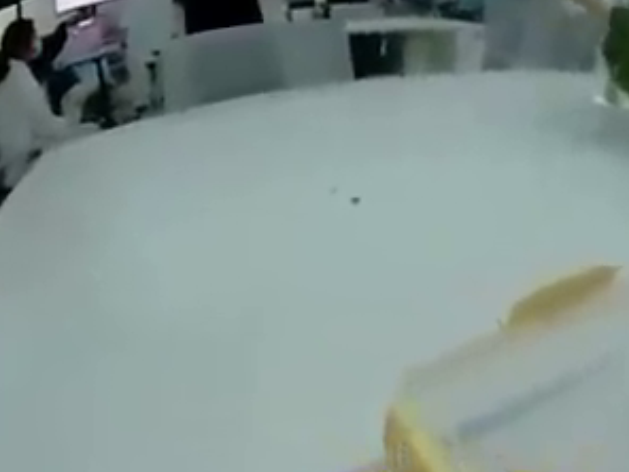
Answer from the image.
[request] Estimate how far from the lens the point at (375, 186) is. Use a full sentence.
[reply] The point at (375, 186) sits 46.9cm from the camera.
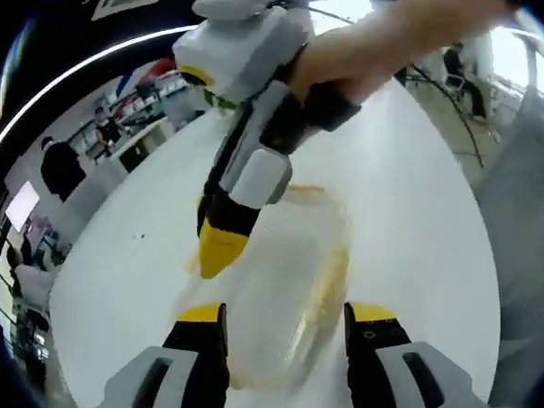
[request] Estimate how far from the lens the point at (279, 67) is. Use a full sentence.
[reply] The point at (279, 67) sits 8.6cm from the camera.
